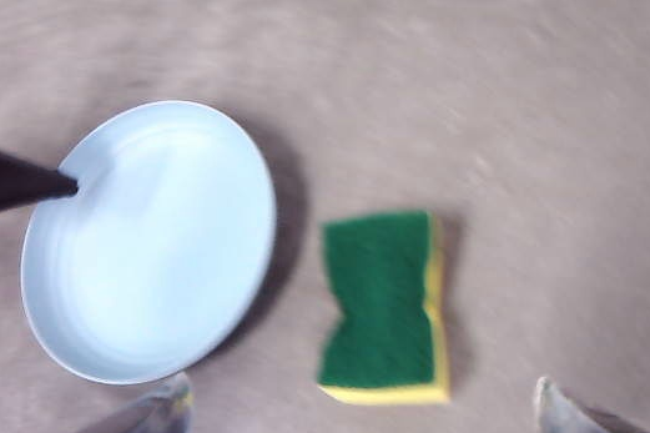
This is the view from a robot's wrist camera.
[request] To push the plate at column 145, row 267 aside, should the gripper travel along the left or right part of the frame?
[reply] left
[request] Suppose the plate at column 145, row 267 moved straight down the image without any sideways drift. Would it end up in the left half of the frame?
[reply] yes
